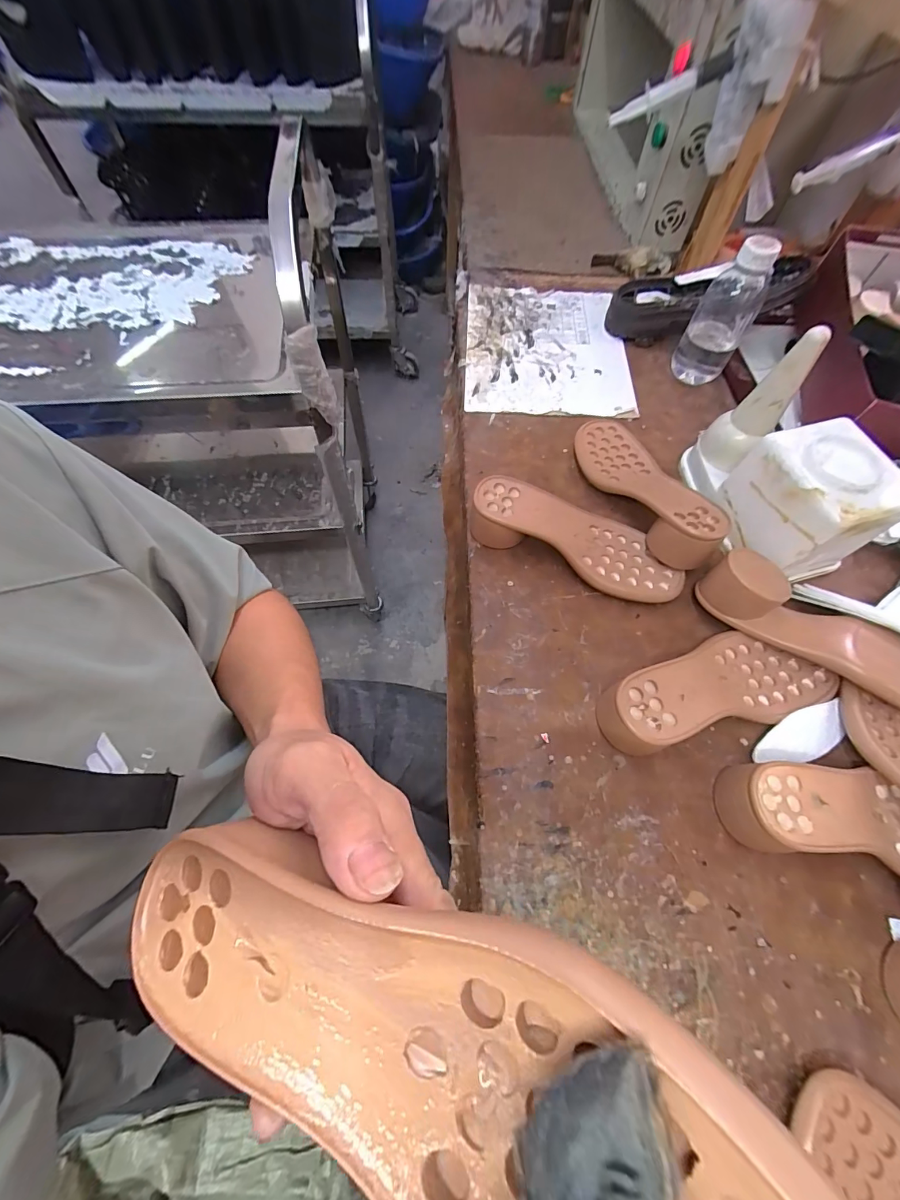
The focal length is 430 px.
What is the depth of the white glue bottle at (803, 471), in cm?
42.4
